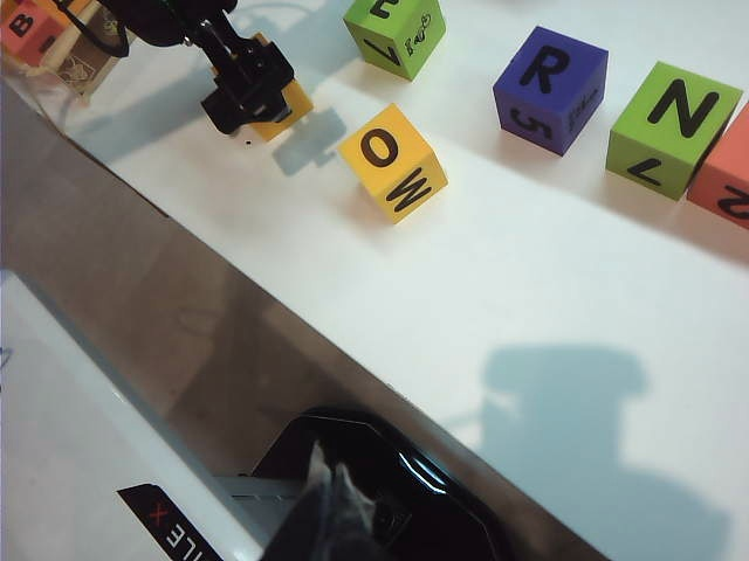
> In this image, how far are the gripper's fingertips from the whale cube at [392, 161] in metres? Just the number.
0.283
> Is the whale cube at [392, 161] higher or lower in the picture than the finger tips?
higher
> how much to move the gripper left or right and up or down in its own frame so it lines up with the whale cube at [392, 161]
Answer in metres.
0.011 right / 0.037 down
